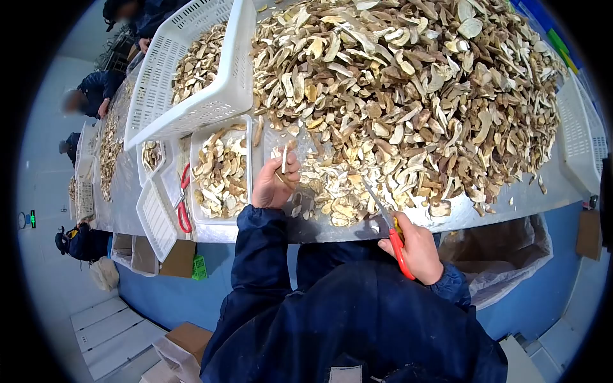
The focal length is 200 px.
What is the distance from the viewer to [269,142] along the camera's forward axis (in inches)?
17.10

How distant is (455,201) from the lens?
0.356 metres

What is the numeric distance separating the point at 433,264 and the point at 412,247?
5.4 cm

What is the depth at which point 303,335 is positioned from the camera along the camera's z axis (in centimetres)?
19.2

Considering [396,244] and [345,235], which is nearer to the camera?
[396,244]

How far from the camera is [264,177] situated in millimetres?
330

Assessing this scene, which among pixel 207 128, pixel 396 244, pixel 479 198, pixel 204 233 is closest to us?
pixel 396 244

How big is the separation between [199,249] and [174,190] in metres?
1.176

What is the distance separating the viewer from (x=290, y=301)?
9.71 inches

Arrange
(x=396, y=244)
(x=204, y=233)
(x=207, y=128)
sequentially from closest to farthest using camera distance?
(x=396, y=244)
(x=207, y=128)
(x=204, y=233)

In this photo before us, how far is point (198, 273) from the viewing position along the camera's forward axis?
1.419m

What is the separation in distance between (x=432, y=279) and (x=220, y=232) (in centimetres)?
52.5

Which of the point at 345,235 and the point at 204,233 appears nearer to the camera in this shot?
the point at 345,235

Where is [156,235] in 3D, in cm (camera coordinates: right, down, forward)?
(-63.7, 12.8, 57.8)

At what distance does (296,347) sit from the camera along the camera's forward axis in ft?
0.575

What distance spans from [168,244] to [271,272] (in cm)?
49.2

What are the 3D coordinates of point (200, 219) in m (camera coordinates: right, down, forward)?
(-0.326, 0.045, 0.479)

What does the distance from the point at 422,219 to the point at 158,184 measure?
0.827 m

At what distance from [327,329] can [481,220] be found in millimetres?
418

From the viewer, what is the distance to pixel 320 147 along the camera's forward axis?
0.407 meters

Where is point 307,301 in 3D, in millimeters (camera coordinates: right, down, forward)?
(-13, 132, 240)

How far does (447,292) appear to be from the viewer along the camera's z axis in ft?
0.829
